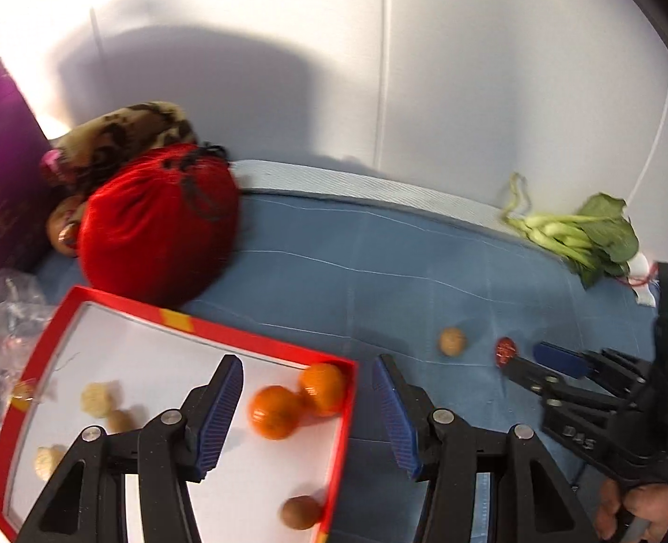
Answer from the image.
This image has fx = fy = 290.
I need to know which of the spot at pixel column 86, row 295 and the spot at pixel column 373, row 211 is farther from the camera.
Answer: the spot at pixel column 373, row 211
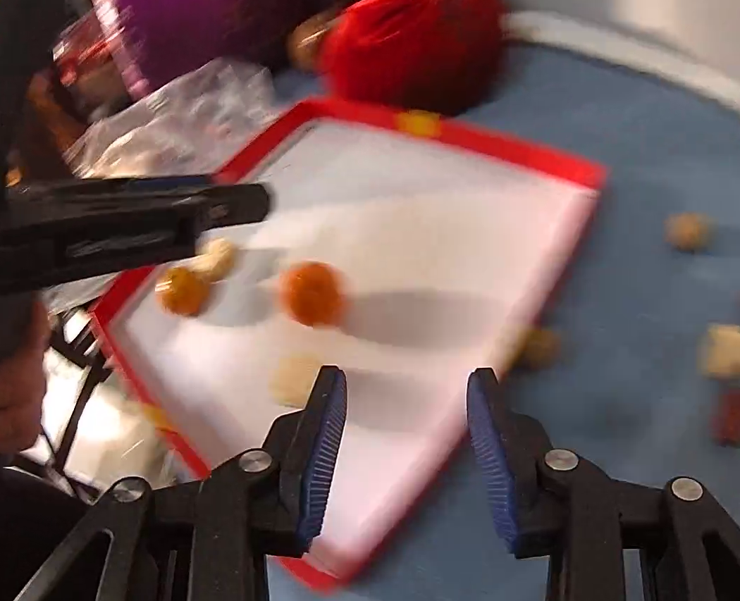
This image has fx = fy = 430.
I need to know which of the spot at pixel column 282, row 478 and the spot at pixel column 56, row 232 is farther from the camera.
Answer: the spot at pixel column 56, row 232
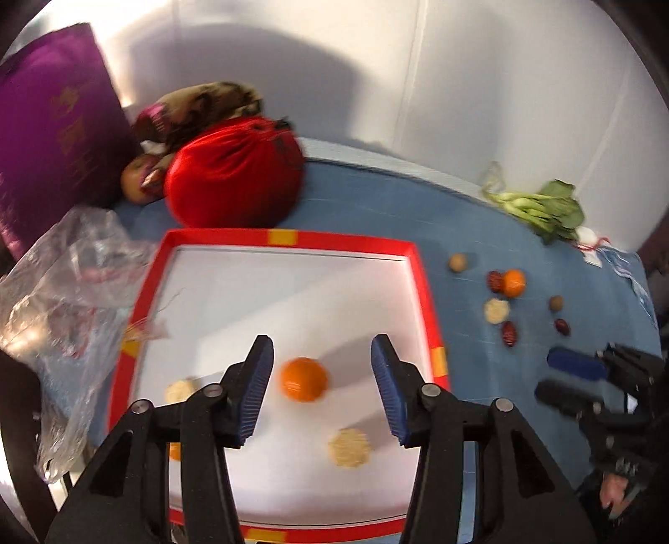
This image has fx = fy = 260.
I need to know which of the spot at pixel column 343, row 251 and the spot at pixel column 261, row 414 is farther from the camera.
Answer: the spot at pixel column 343, row 251
